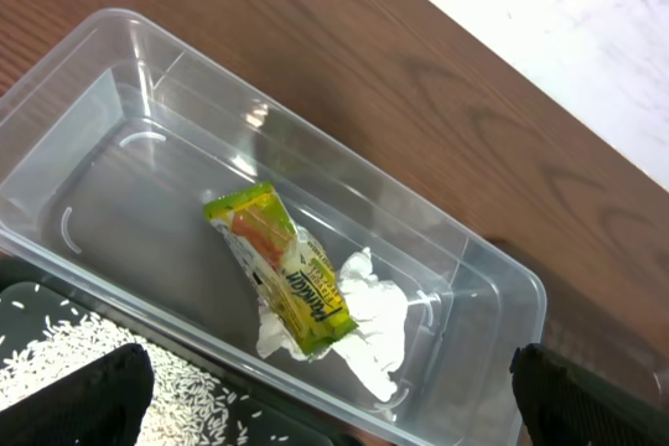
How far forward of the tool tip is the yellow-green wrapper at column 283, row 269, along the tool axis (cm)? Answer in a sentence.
Looking down the gripper's axis, the fingertips are behind the yellow-green wrapper at column 283, row 269 by 17.0cm.

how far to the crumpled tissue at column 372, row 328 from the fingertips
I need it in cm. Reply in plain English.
Distance from the fingertips to the crumpled tissue at column 372, row 328: 20.7cm.

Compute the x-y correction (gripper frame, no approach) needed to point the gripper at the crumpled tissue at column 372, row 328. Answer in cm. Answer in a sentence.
The alignment correction needed for the crumpled tissue at column 372, row 328 in the tool frame is 3.0cm right and 12.7cm down.

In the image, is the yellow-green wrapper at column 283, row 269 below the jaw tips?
No.

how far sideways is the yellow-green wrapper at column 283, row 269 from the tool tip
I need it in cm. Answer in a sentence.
Centering the tool tip on the yellow-green wrapper at column 283, row 269 calls for a sideways translation of 3.4cm left.

